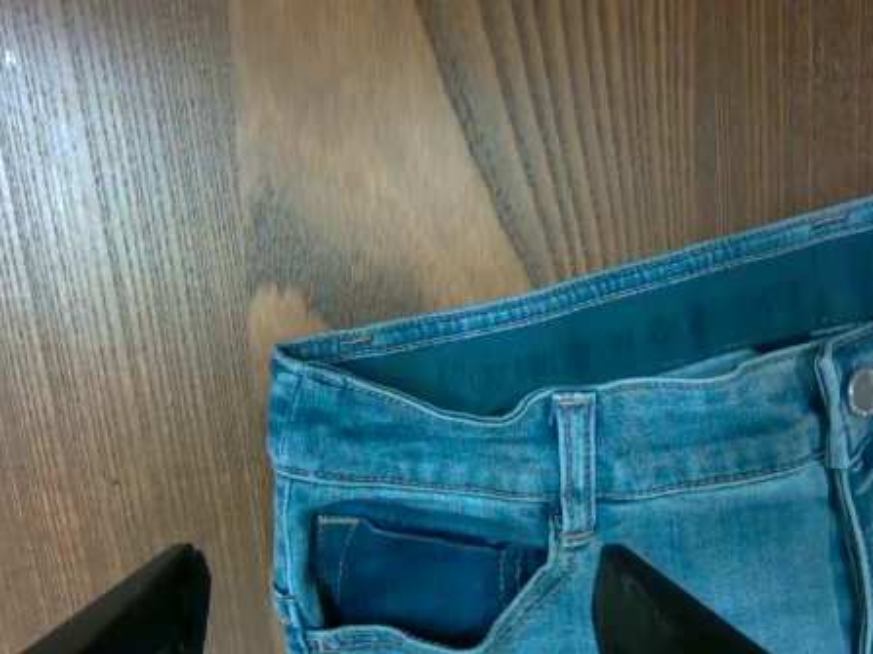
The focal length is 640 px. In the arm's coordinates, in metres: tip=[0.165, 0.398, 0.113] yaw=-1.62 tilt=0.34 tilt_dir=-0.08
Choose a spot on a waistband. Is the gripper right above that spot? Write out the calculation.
Waistband: pixel (413, 399)
Spot straight below the gripper: (396, 415)
Gap right in the image: about 0.005 m
Gap up in the image: about 0.005 m
Image right, in the arm's axes = (cos(yaw), sin(yaw)) = (cos(-1.62), sin(-1.62)) = (-0.049, -0.999)
Image up, in the arm's axes = (-sin(yaw), cos(yaw)) = (0.999, -0.049)
Move = gap right * image right + gap up * image up = 0.005 * (-0.049, -0.999) + 0.005 * (0.999, -0.049) = (0.005, -0.005) m
Target = tip + move = (0.165, 0.398) + (0.005, -0.005) = (0.170, 0.393) m
Distance to move = sqrt(0.005^2 + (-0.005)^2) = 0.007 m
Lined up (within 0.02 m)? 0.007 < 0.02, so yes
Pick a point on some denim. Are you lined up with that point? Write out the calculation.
Denim: pixel (612, 408)
Spot straight below the gripper: (396, 415)
Gap right in the image: about 0.070 m
Gap up in the image: about 0.003 m
Image right, in the arm's axes = (cos(yaw), sin(yaw)) = (cos(-1.62), sin(-1.62)) = (-0.049, -0.999)
Image up, in the arm's axes = (-sin(yaw), cos(yaw)) = (0.999, -0.049)
Move = gap right * image right + gap up * image up = 0.070 * (-0.049, -0.999) + 0.003 * (0.999, -0.049) = (0.000, -0.070) m
Target = tip + move = (0.165, 0.398) + (0.000, -0.070) = (0.165, 0.328) m
Distance to move = sqrt(0.000^2 + (-0.070)^2) = 0.070 m
Lined up (within 0.02 m)? 0.070 >= 0.02, so no
